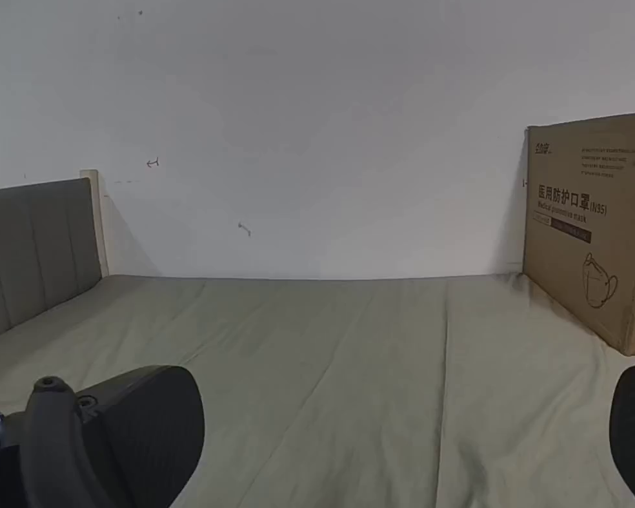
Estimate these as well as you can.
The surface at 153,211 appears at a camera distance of 1.217 m.
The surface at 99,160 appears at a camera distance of 1.202 m.
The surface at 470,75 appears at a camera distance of 0.963 m.
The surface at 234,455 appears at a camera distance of 0.465 m.
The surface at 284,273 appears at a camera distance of 1.204 m.
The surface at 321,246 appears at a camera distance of 1.167 m.
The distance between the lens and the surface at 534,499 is 0.319 m.
